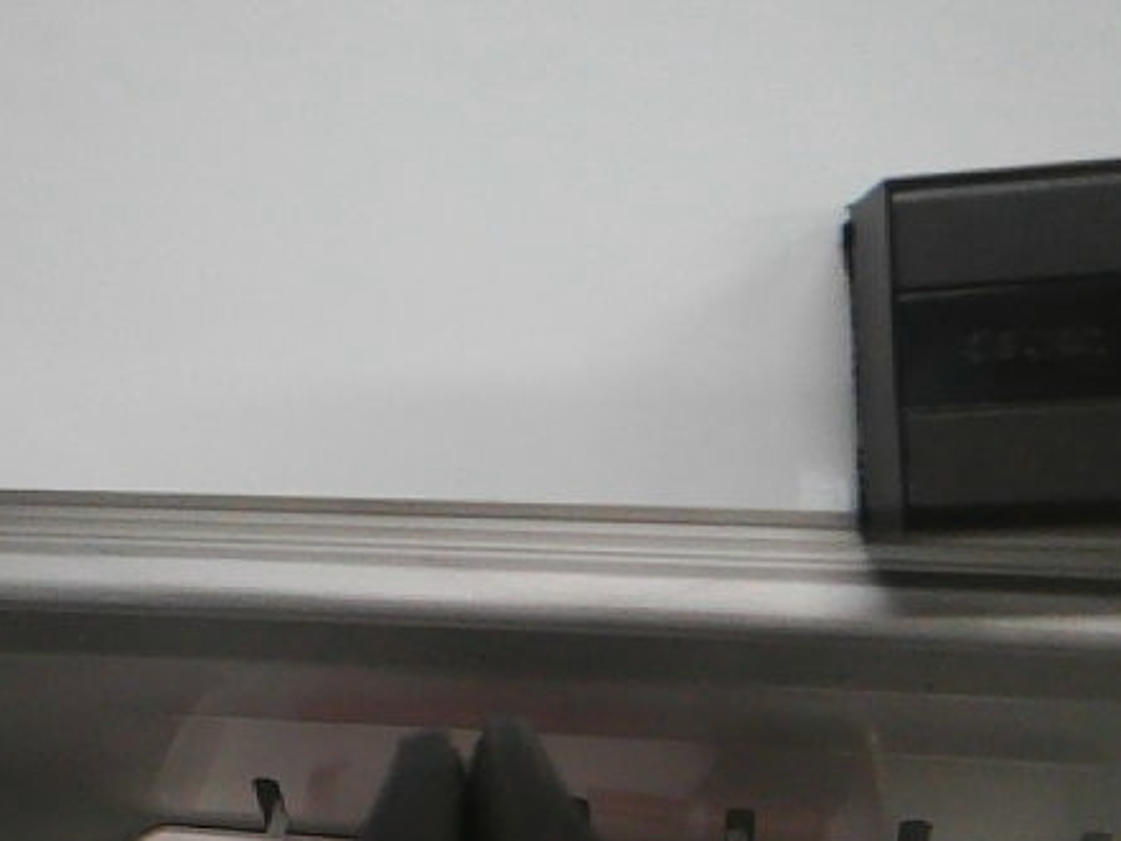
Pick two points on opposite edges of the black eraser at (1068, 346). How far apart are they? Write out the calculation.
Actual size ≈ 4.8 cm
Endpoints: (1059, 165), (1077, 523)
Size in pixels = √((1077 - 1059)² + (523 - 165)²) = 358 px
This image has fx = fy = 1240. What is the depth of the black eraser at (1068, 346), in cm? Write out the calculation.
Distance = focal length × actual size / size in pixels = 1240 × 4.8 / 358 = 16.6 cm
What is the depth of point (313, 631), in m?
0.216
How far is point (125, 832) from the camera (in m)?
0.351
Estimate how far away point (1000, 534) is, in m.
0.170
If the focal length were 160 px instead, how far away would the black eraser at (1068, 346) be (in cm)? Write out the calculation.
Distance = focal length × actual size / size in pixels = 160 × 4.8 / 358 = 2.1 cm
